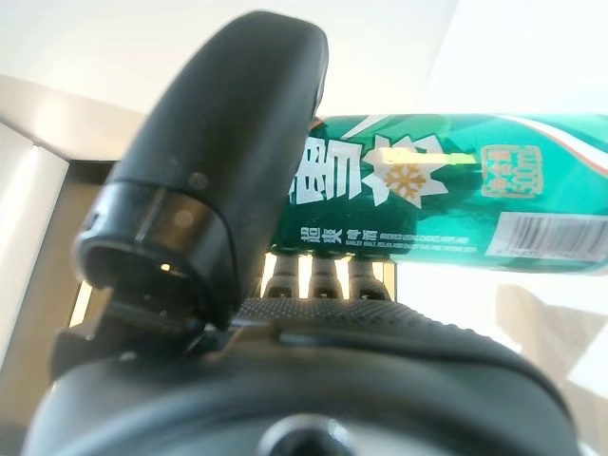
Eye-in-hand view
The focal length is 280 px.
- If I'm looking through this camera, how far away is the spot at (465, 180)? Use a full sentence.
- In this image, the depth of the spot at (465, 180) is roughly 3.5 in.
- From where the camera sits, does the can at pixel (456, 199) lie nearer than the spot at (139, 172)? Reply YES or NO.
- NO.
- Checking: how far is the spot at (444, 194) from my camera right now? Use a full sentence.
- The camera's distance to the spot at (444, 194) comes out to 3.5 in.
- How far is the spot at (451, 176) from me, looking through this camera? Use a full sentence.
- The spot at (451, 176) is at a depth of 3.5 in.
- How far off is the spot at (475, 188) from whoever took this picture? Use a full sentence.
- The range from the camera to the spot at (475, 188) is 3.5 in.
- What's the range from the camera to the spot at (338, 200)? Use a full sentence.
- The spot at (338, 200) lies at roughly 3.6 in from the camera.
